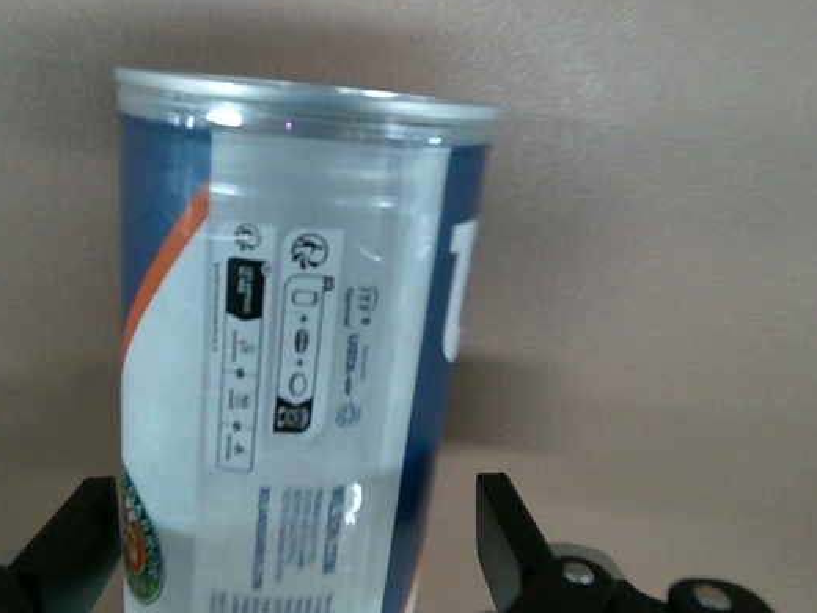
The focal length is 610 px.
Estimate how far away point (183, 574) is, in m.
0.12
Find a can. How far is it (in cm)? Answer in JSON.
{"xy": [300, 217], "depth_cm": 10.0}
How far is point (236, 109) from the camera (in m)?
0.10
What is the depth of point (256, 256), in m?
0.10
